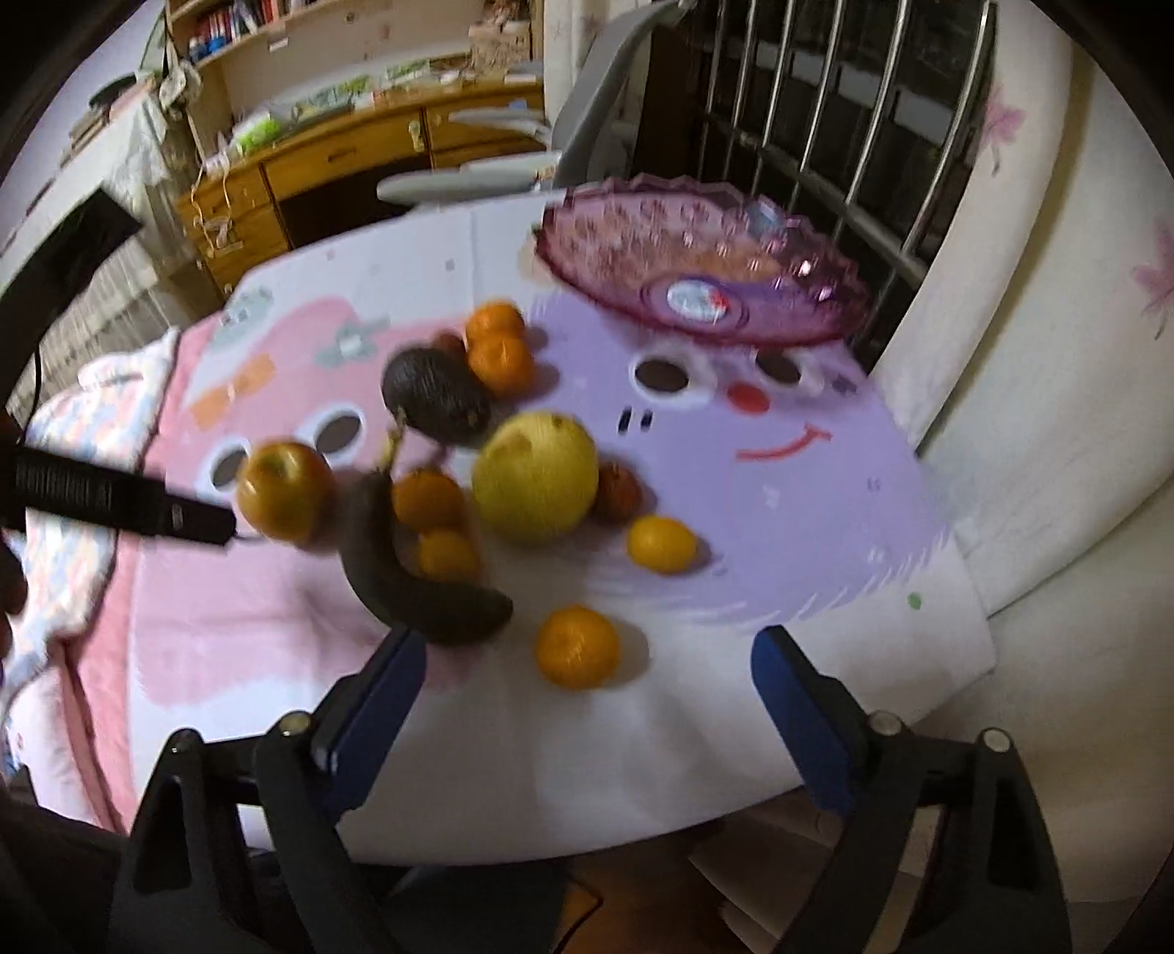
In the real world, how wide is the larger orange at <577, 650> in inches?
1.6in

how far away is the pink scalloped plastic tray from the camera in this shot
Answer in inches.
15.1in

